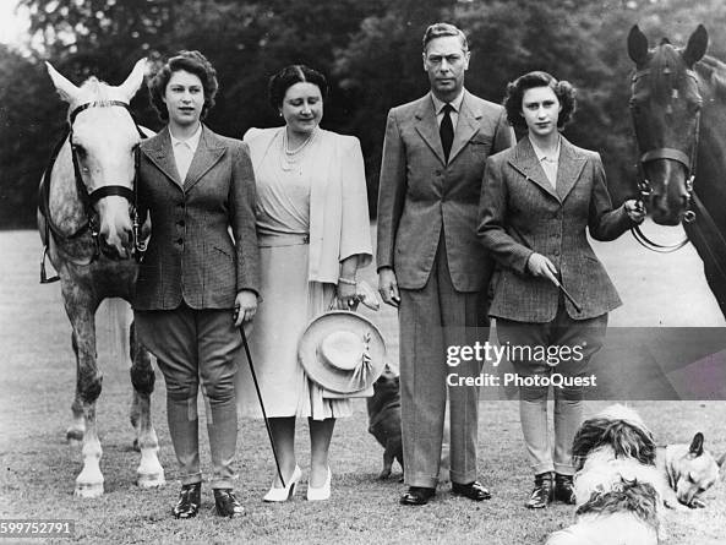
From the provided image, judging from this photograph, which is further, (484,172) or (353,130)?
(353,130)

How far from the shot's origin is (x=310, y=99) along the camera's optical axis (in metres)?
4.18

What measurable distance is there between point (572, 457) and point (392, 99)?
9.26 feet

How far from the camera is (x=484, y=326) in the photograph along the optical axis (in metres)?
4.29

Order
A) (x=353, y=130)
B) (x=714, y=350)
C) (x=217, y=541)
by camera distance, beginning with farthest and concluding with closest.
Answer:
(x=353, y=130)
(x=714, y=350)
(x=217, y=541)

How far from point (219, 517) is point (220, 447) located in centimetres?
30

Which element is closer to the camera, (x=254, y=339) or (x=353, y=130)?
(x=254, y=339)

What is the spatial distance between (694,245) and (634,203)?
0.79 metres

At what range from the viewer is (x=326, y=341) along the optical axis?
4.23 meters

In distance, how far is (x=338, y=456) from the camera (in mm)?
5332

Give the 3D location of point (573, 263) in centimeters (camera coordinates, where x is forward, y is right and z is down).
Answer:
(403, 93, -4)

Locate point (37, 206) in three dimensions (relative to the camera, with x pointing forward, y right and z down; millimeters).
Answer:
(6270, -2230, -453)

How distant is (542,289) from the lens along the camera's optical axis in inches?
158

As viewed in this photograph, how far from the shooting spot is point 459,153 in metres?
4.17

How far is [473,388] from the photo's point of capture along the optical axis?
4253 millimetres

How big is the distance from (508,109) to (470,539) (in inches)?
73.8

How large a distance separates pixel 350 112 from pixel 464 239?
2.05 m

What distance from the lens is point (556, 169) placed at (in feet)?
13.3

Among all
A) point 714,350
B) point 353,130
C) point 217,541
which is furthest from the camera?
point 353,130

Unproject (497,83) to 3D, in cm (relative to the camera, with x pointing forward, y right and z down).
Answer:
(560, 82, -115)

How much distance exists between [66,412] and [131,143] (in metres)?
3.29

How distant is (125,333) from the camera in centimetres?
583
